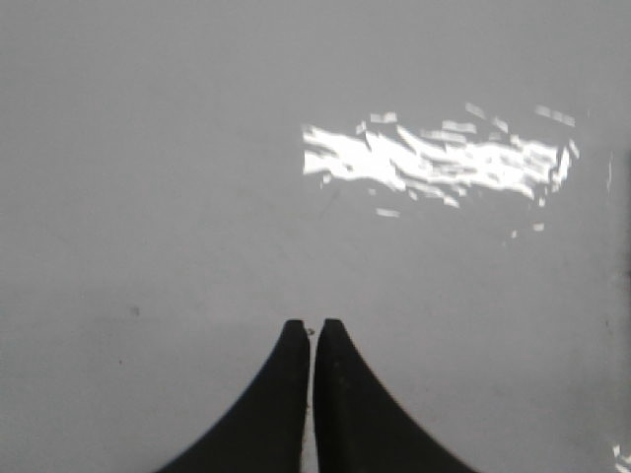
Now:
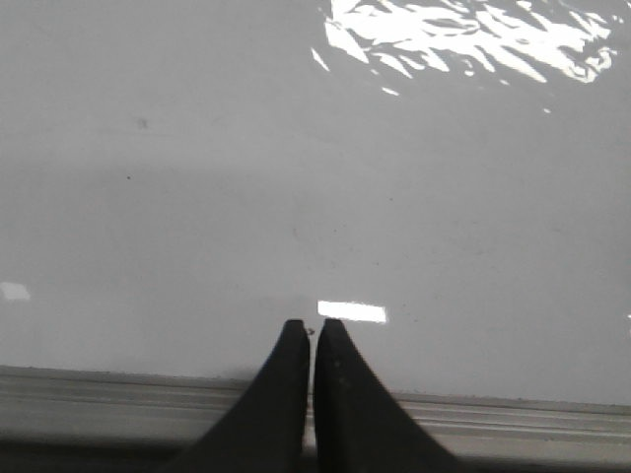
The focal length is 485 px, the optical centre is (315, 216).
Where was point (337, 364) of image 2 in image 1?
on the gripper
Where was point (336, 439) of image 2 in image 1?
on the gripper
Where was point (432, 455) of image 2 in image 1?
on the gripper
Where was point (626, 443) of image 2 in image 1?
out of view
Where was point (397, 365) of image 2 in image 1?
out of view
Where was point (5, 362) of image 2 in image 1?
out of view
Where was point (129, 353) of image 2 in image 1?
out of view
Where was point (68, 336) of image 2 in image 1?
out of view
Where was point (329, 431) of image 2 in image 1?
on the gripper
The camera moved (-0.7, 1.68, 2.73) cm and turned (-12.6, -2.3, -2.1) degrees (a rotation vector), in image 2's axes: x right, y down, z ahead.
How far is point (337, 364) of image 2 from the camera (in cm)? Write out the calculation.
Same point in image 1: it moves with the camera, so can't triangulate
Estimated depth ≈ 9.1 cm
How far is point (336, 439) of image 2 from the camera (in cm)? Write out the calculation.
Same point in image 1: it moves with the camera, so can't triangulate
Estimated depth ≈ 7.1 cm
